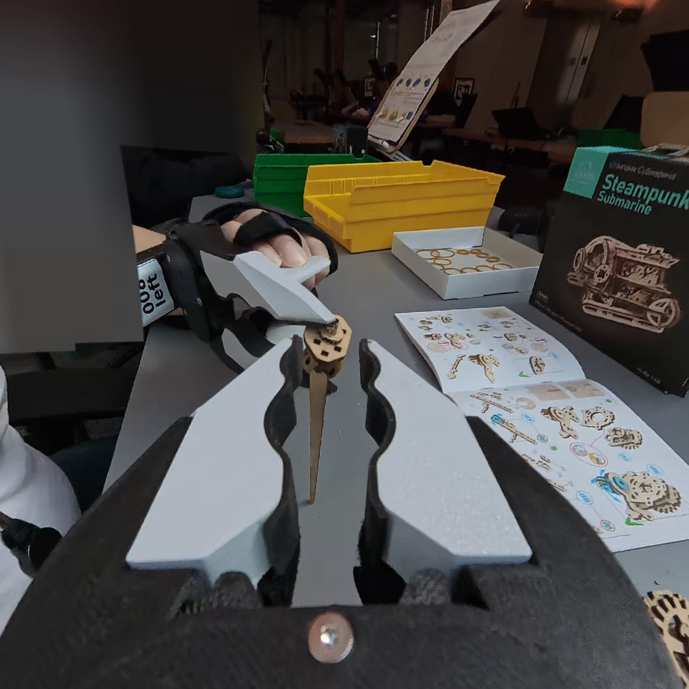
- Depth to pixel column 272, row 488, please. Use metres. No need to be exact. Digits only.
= 0.07
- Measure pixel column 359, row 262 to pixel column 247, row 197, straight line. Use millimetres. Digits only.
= 556
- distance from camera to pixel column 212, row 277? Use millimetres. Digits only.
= 226
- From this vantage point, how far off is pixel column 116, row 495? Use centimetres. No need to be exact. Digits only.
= 7
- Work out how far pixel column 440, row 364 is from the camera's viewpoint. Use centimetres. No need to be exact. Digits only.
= 36
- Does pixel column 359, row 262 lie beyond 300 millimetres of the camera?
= Yes.
